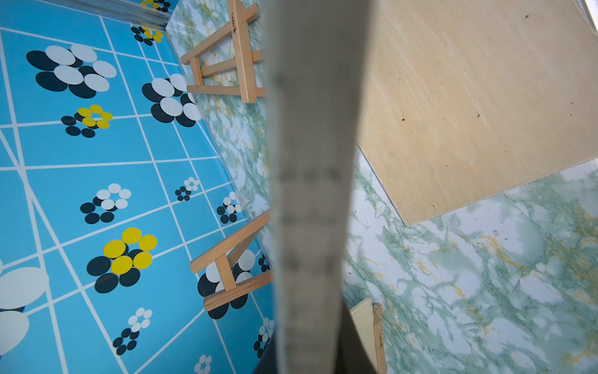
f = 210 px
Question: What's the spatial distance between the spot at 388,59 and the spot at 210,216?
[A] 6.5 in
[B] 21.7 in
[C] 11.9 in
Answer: [B] 21.7 in

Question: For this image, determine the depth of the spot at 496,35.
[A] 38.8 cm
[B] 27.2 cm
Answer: [B] 27.2 cm

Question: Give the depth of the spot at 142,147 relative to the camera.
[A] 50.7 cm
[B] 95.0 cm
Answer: [A] 50.7 cm

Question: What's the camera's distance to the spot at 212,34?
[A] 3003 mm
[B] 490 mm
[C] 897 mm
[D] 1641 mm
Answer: [B] 490 mm

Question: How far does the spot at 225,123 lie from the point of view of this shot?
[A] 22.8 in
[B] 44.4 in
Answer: [A] 22.8 in

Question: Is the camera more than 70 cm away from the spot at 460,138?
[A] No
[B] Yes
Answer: [A] No

